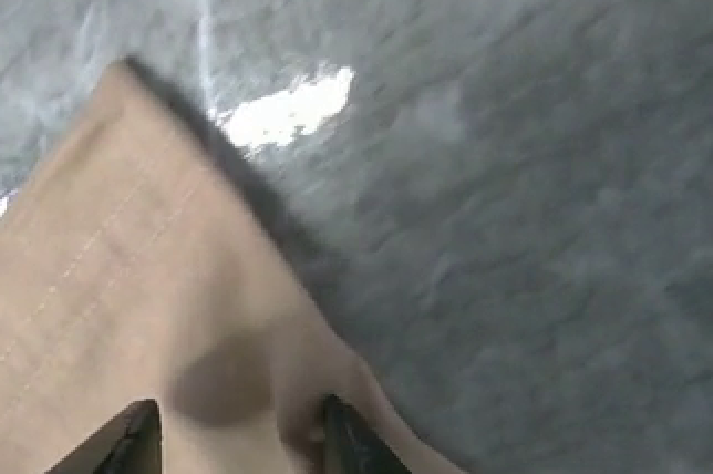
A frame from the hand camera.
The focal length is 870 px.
> Is the tan cloth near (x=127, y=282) leftward or rightward of the gripper? Reply in plain English.
Confirmed: left.
> Robot self-check: advance 5 centimetres in gripper direction; still short of the tan cloth?
nope
